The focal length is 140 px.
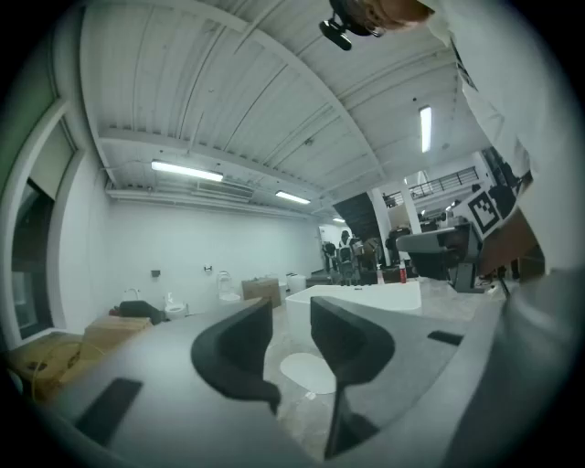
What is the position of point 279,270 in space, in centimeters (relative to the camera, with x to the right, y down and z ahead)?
(-32.6, 125.6, 427.3)

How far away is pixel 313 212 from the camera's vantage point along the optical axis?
5123 mm

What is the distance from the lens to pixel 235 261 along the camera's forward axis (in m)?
3.422

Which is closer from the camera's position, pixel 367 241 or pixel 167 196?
pixel 167 196

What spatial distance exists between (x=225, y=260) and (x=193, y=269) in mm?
790

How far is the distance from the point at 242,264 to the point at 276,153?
110.47 inches

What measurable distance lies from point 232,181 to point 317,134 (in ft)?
6.220

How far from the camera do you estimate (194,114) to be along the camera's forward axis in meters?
1.229

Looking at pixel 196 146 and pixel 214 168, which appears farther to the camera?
pixel 214 168

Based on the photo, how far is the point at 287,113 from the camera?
153.1cm

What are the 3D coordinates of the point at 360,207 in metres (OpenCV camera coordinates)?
(2.417, -0.768, 4.384)

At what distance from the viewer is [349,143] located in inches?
84.53

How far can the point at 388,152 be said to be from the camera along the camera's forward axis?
7.749 ft

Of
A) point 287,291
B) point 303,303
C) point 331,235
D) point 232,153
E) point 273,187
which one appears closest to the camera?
point 303,303

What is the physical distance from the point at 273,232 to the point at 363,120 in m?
3.679

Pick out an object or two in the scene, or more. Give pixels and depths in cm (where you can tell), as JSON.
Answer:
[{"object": "mat", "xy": [309, 373]}, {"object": "bathtub", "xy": [366, 297], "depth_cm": 133.3}]

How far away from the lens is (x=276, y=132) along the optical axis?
1.841 m

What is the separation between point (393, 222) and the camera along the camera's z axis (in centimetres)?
398.0
